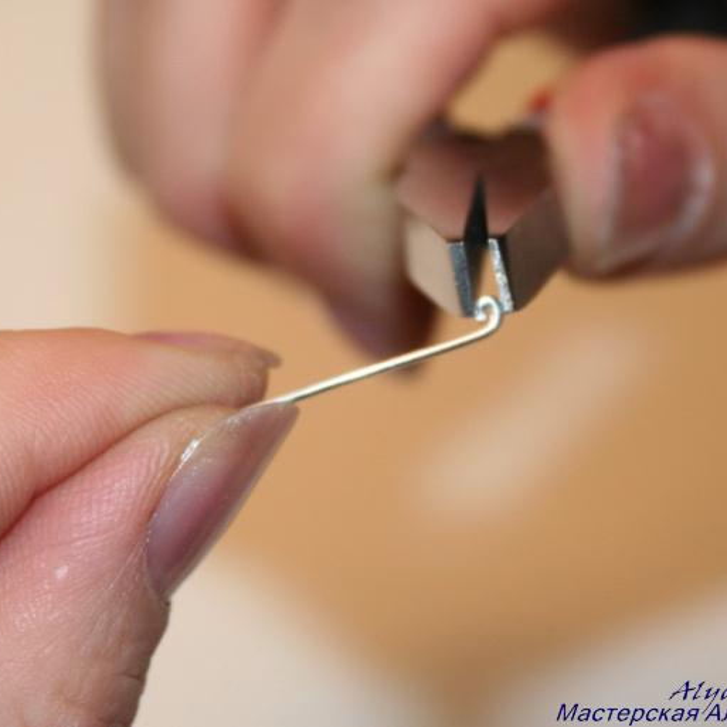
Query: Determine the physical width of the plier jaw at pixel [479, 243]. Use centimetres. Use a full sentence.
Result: The real-world width of the plier jaw at pixel [479, 243] is close to 1.2 cm.
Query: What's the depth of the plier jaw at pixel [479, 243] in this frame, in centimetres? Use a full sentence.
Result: The plier jaw at pixel [479, 243] appears at a camera distance of 14.9 cm.
